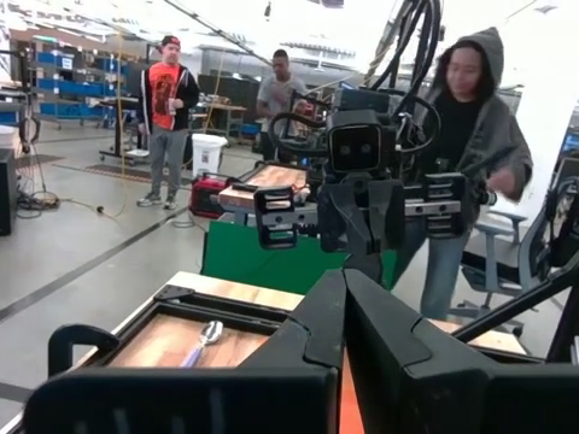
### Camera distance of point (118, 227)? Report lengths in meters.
3.60 m

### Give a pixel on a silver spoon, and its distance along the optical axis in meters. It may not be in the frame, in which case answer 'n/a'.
(202, 344), 0.67 m

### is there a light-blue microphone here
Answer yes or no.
No

